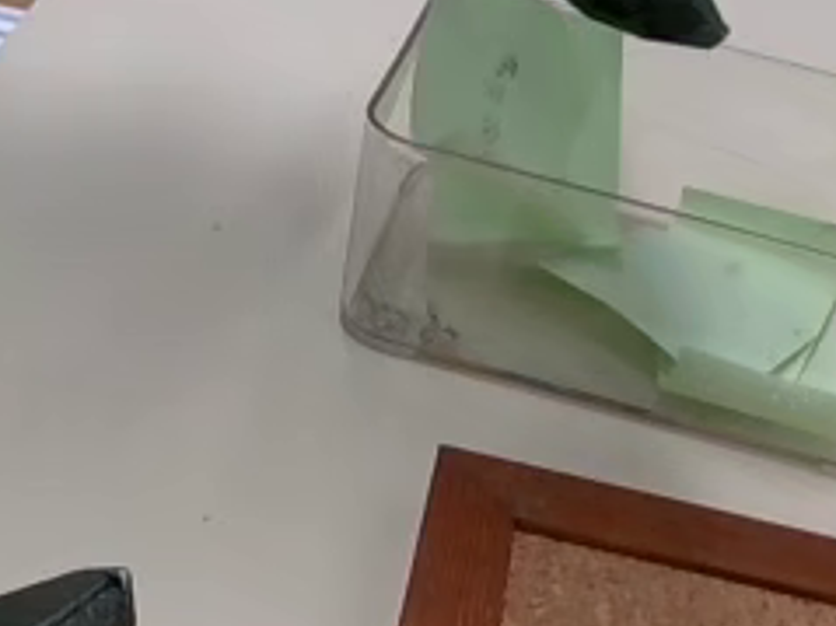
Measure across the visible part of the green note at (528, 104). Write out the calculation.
Physical size ≈ 5.5 cm
Edge pixels: (414, 104), (620, 104)
Size in pixels = 620 - 414 = 206 px
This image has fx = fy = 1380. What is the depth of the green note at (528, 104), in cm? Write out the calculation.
Distance from the camera = focal length · physical size / size in pixels = 1380 · 5.5 / 206 = 36.8 cm
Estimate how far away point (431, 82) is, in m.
0.352
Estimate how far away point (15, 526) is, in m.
0.266
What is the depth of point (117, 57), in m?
0.415
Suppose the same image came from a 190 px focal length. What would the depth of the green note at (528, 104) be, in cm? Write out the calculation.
Distance from the camera = focal length · physical size / size in pixels = 190 · 5.5 / 206 = 5.1 cm
